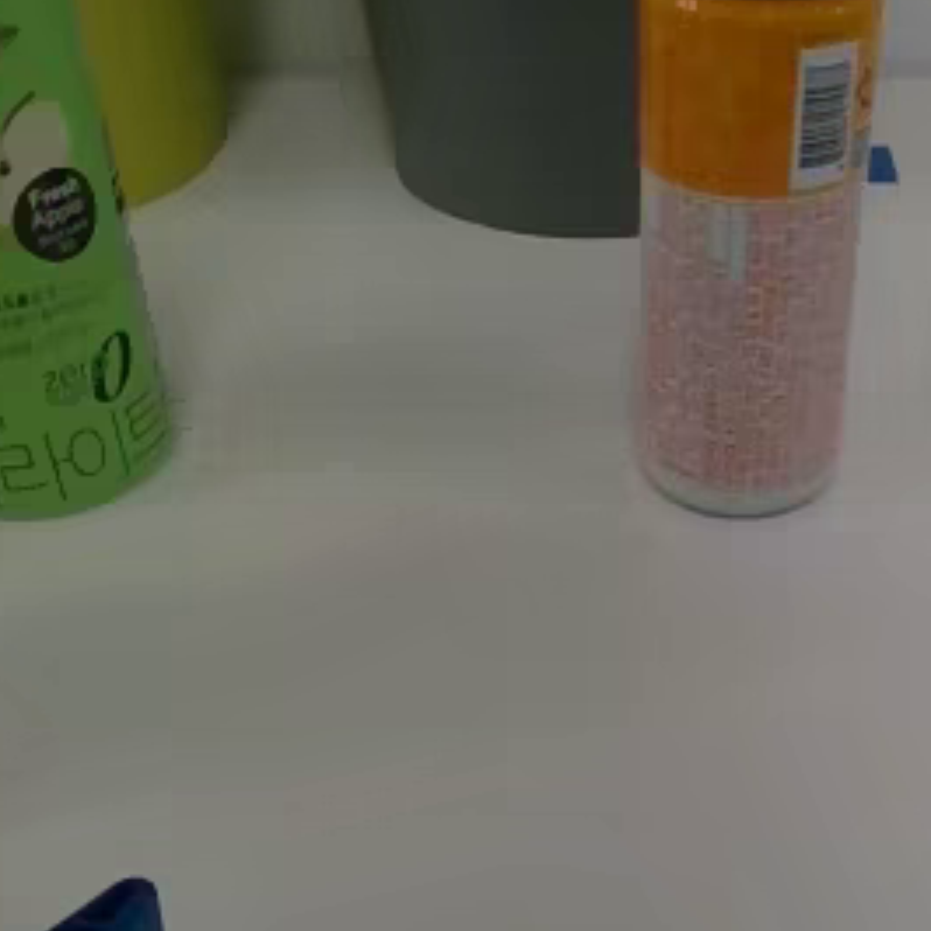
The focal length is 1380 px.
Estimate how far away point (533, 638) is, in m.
0.311
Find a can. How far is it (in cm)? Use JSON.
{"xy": [754, 71], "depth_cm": 27.8}
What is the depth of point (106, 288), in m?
0.327
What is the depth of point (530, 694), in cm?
29.7
